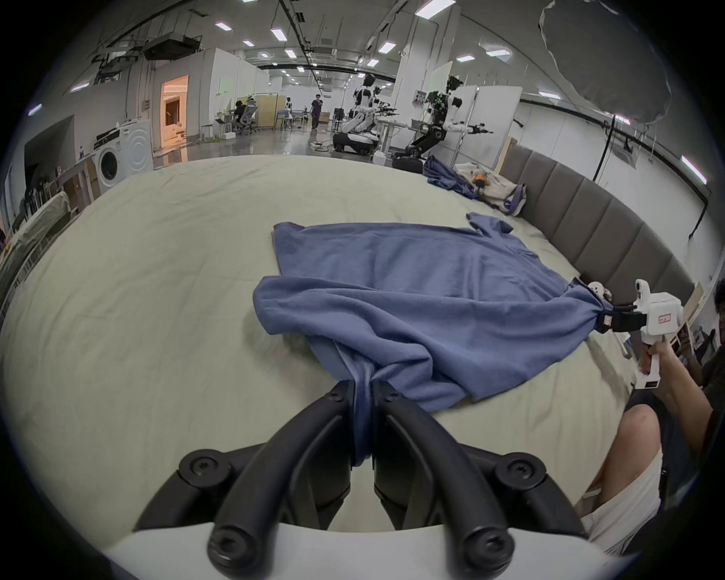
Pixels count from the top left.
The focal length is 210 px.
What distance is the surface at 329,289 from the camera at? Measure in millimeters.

The depth is 199 mm.

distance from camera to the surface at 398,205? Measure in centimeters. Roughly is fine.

Its depth is about 48 cm.

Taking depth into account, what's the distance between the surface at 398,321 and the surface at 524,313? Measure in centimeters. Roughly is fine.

roughly 18 cm

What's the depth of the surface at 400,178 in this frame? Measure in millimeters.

It's roughly 727 mm from the lens.

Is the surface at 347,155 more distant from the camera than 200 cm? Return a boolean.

true

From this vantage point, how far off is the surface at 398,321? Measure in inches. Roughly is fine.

About 7 in from the camera.

